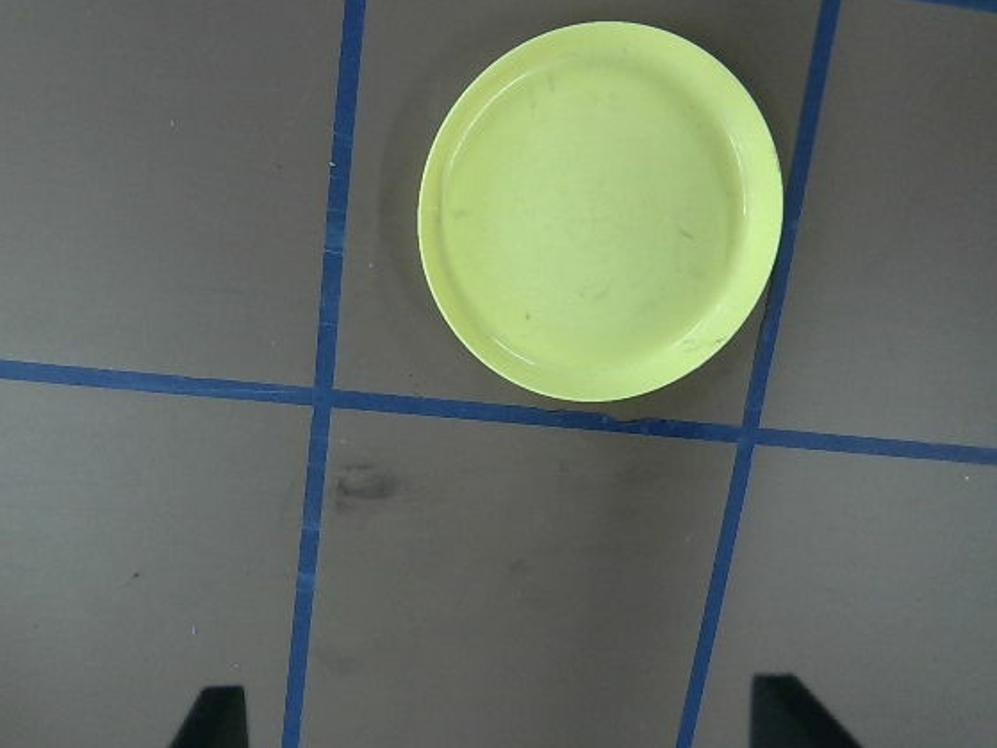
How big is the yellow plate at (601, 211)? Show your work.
Actual size ≈ 18.7 cm
Opposite edges: (600, 22), (600, 402)
Size in the image = 402 - 22 = 380 px
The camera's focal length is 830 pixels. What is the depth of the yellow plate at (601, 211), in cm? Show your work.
Distance = focal length × actual size / size in the image = 830 × 18.7 / 380 = 40.8 cm
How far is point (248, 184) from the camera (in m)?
0.411
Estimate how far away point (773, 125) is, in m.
0.425
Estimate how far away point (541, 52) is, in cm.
39.8
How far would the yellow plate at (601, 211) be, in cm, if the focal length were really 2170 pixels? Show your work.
Distance = focal length × actual size / size in the image = 2170 × 18.7 / 380 = 106.8 cm
